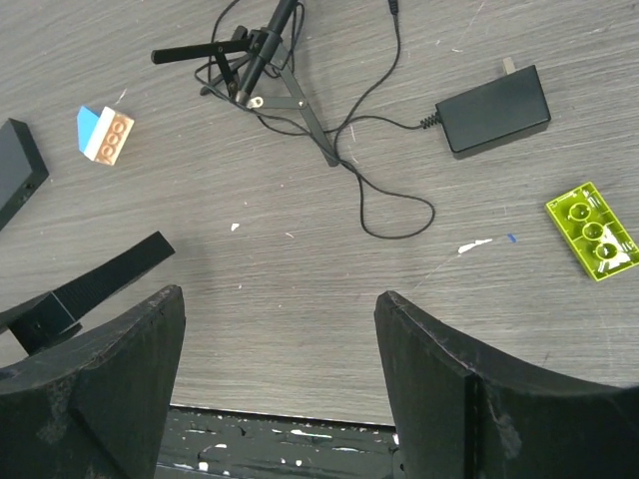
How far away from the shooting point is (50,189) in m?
0.563

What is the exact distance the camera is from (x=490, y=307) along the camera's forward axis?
0.355 metres

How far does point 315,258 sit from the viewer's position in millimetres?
414

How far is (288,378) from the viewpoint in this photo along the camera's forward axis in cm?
41.6

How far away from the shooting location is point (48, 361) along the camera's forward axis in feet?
0.256

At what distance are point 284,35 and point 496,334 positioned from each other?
346 mm

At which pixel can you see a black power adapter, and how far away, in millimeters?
[495,112], 334 millimeters

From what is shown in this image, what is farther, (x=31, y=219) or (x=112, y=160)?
(x=31, y=219)

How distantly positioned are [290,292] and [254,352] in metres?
0.073

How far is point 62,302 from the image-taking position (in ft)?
0.961

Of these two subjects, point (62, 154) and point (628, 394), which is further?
point (62, 154)

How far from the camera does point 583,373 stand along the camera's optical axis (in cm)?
33.0

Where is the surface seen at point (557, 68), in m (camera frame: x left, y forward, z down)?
(-0.184, 0.348, -0.133)

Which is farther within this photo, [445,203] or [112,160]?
[112,160]

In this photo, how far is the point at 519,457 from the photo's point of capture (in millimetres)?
63

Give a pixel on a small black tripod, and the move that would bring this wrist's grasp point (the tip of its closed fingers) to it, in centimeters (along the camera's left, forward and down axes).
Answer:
(255, 54), offset (4.2, 22.7, -18.2)

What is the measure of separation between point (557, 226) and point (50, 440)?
1.133ft

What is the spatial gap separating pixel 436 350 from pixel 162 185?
1.500 ft

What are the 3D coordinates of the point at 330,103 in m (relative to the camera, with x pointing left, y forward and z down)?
(-0.010, 0.417, -0.130)
